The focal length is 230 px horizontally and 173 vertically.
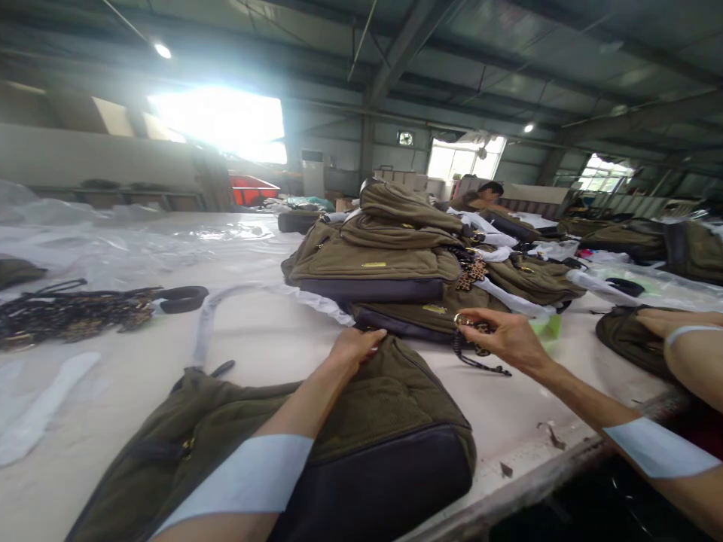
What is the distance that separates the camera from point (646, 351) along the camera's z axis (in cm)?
38.8

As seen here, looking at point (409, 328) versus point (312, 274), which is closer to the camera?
point (409, 328)

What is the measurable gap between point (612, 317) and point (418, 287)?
0.45 m

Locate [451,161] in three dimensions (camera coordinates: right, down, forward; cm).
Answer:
(285.0, -458.4, 706.5)

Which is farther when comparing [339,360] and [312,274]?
[312,274]

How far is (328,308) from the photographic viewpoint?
41.2cm

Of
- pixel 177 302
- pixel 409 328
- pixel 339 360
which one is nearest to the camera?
pixel 339 360

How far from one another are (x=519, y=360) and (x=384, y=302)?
0.23 metres

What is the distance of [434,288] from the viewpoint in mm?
400

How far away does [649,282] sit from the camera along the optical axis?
28.05 inches

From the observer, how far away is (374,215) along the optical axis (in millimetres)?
461

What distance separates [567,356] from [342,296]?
44.2 centimetres

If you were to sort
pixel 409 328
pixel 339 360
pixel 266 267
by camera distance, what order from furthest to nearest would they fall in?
pixel 266 267, pixel 409 328, pixel 339 360

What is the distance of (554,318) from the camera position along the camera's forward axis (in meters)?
0.46

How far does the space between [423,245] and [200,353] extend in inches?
16.80

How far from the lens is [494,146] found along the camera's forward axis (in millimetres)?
7140

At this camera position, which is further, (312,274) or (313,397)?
(312,274)

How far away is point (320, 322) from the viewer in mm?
503

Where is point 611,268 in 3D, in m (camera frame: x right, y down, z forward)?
(0.948, -0.011, 0.776)

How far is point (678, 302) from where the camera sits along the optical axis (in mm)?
583

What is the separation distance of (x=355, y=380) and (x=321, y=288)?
203 millimetres

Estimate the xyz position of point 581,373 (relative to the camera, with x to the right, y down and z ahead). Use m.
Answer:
(0.375, 0.232, 0.357)

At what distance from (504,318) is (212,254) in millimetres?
880
